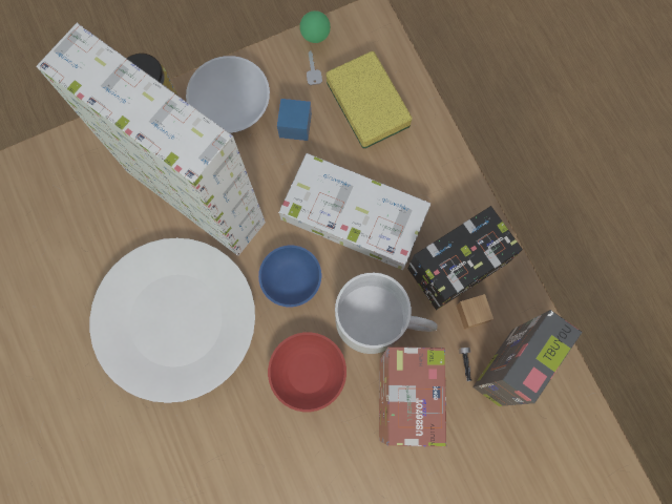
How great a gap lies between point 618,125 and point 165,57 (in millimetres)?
1156

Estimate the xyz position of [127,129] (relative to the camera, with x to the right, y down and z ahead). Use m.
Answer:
(-0.192, -0.113, 0.653)

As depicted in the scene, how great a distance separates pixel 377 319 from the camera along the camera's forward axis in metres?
0.907

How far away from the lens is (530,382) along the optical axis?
72.5 cm

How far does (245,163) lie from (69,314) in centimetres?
30.2

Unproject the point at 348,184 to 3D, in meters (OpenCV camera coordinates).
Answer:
(0.016, -0.088, 0.915)

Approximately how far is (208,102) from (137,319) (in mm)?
312

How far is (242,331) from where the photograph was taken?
892 millimetres

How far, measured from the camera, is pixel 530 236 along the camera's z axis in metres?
1.697

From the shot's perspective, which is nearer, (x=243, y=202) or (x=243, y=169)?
(x=243, y=169)

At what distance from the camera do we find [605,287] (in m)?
1.668

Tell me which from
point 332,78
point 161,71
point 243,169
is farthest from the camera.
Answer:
point 332,78

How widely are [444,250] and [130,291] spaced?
1.325 feet

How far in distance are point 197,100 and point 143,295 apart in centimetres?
27.6

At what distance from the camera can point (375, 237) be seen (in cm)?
89.8

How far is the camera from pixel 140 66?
0.883 meters

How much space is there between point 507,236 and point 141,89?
452 mm

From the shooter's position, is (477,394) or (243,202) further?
(477,394)

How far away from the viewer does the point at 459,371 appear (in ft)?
2.939

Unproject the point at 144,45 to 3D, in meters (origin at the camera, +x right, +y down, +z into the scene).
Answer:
(-0.492, -0.530, 1.818)

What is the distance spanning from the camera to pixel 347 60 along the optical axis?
0.996 meters

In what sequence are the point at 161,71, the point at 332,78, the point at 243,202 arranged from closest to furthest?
the point at 243,202, the point at 161,71, the point at 332,78
